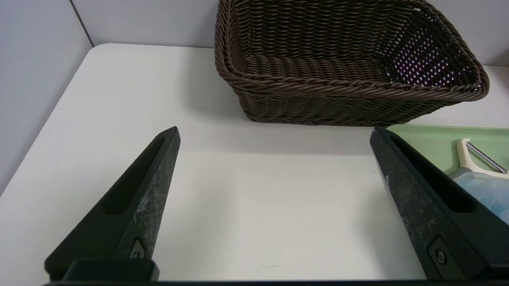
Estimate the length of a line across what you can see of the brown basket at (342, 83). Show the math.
True size: about 29.3 cm
Opposite edges: (214, 63), (480, 63)
Size in pixels = 480 - 214 = 266 px
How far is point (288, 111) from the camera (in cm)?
31.3
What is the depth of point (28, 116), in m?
0.301
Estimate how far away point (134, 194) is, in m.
0.078
